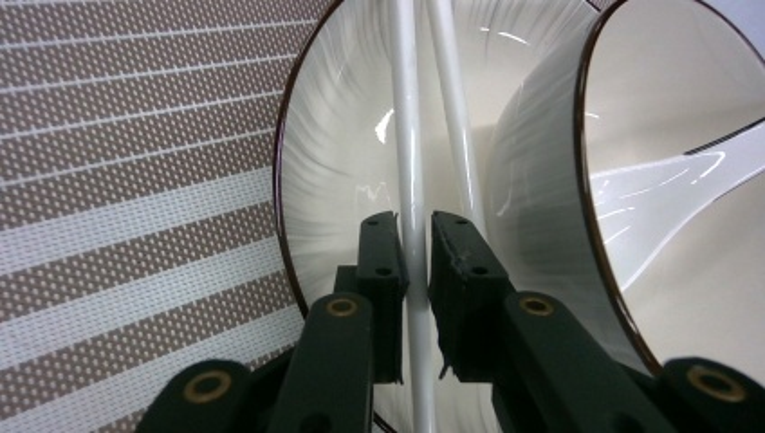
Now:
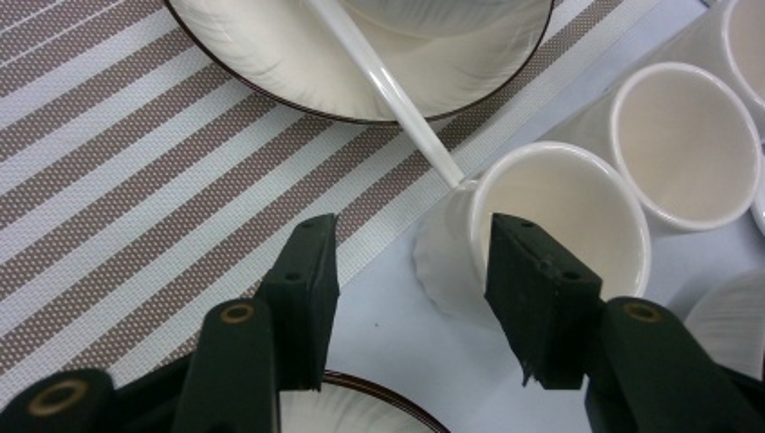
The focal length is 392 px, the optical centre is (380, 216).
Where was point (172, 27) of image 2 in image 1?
[252, 200]
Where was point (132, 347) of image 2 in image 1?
out of view
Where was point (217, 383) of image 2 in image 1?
on the gripper
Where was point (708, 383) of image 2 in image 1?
on the gripper
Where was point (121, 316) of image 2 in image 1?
out of view
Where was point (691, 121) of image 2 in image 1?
out of view
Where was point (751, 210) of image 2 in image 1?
out of view
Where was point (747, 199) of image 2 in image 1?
out of view
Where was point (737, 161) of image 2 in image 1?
out of view
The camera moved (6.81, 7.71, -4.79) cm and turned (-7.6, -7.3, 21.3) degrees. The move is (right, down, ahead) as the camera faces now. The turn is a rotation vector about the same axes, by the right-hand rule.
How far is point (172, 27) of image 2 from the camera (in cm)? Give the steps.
Same point in image 1: (252, 200)
Lens distortion: small
With the camera's turn undone = (252, 200) rotated by (7.6, 7.3, -21.3) degrees = (297, 188)
Disparity in y = 188 − 27 = 161 px
Pixels from centre = 188 − 216 = -28 px
Depth = (focal length × move down − pixels from centre × move ahead) ÷ disparity = (392 × 7.71 − (-28) × (-4.79)) ÷ 161 = (3022.32 − 134.12) ÷ 161 = 2888.2 ÷ 161 = 17.9 cm
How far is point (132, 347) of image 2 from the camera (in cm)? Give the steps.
Same point in image 1: out of view, so can't triangulate
Depth ≈ 15.3 cm
